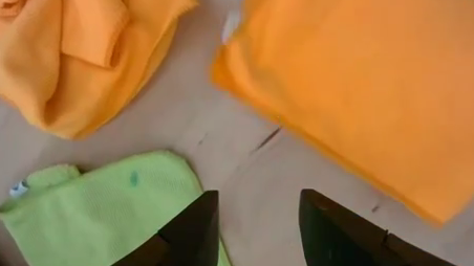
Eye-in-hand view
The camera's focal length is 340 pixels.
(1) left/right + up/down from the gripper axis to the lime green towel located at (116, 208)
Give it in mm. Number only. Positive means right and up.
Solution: (-98, -85)
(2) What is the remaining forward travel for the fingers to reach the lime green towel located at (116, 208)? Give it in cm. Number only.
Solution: 14.7
